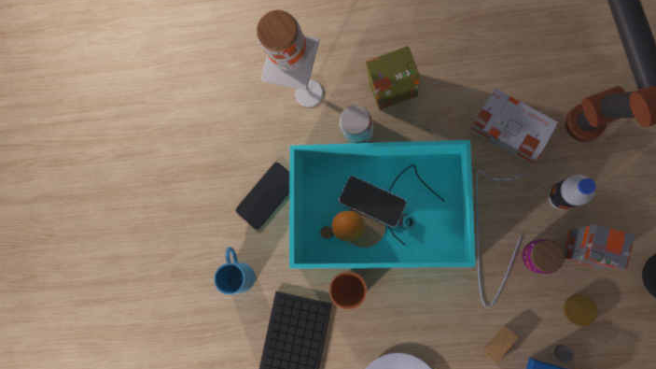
Relative to the camera, the spot at column 565, row 119 sits at a depth of 1.38 metres.
The jar at pixel column 543, row 256 sits 1.26 metres from the camera.
Looking through the camera, the spot at column 420, row 198 is about 1.40 metres away.
The distance between the camera and the box at pixel column 514, row 126 comes out to 1.34 metres.
From the viewpoint of this photo, the spot at column 260, row 364 is 1.39 metres away.
The phone at pixel column 265, row 196 sits 1.44 metres from the camera.
The estimated distance from the spot at column 420, row 198 to the jar at pixel column 543, row 256 is 0.29 metres.
